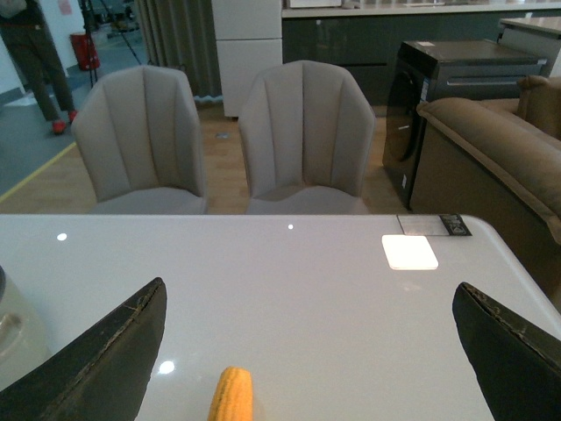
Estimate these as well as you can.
So is the corn at pixel <231, 395> further from the camera than 640 mm, would you say? -> Nope
Could you check which is nearer to the camera, the surface at <88, 349> or the surface at <344, 332>? -> The surface at <88, 349>
Depth of the surface at <396, 349> minus depth of the surface at <161, 285>? -> Approximately 388 mm
Which is the closer of the two, the surface at <309, 81> or the surface at <87, 377>? -> The surface at <87, 377>
Say the depth of the surface at <493, 177>. -> Approximately 1226 mm
Estimate, in the real 3D scene, the distance from the surface at <344, 332> to the corn at pixel <231, 395>. -> Approximately 205 mm
